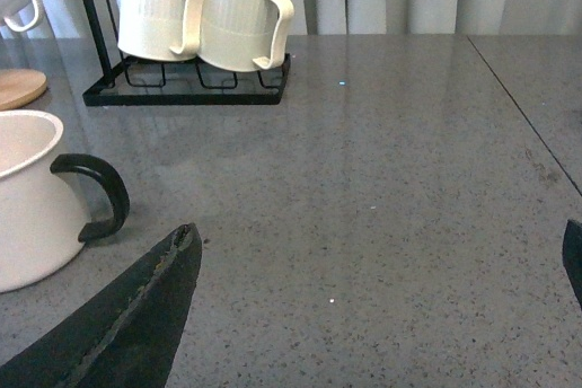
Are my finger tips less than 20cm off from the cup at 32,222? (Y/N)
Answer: N
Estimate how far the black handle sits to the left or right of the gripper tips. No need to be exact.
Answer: It comes to 16cm to the left.
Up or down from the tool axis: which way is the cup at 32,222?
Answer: Move the gripper down.
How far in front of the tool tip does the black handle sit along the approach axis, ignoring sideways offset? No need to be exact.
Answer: 15cm ahead.
